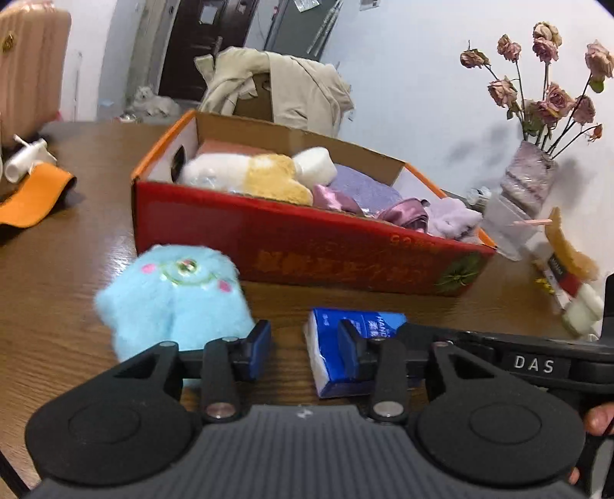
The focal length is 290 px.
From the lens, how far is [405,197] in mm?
404

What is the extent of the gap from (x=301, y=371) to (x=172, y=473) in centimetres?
13.5

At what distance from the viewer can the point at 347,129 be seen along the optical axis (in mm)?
1737

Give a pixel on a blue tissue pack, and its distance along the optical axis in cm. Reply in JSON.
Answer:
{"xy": [328, 345], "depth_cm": 15.2}

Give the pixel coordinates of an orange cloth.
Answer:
[35,196]

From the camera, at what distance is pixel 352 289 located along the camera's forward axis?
241 mm

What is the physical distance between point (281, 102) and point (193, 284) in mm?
946

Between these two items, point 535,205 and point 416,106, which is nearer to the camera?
point 535,205

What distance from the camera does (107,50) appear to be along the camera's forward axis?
4.937ft

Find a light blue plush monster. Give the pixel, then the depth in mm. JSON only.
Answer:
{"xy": [173, 299], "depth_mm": 135}

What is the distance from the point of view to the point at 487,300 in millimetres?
307

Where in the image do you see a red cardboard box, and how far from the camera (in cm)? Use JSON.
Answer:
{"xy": [307, 246], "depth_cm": 19.7}

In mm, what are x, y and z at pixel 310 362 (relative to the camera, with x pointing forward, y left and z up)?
(167, -3, -65)

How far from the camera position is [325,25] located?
7.015 ft

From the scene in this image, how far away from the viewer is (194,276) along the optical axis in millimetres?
147

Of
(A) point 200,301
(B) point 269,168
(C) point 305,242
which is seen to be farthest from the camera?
(B) point 269,168

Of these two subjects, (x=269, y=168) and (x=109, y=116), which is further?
(x=109, y=116)

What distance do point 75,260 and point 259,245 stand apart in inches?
5.73

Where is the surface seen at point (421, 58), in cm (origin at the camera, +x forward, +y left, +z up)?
(103.9, -54.7, 93.6)

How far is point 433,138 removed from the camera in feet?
3.292

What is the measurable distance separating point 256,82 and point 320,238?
91.9 cm
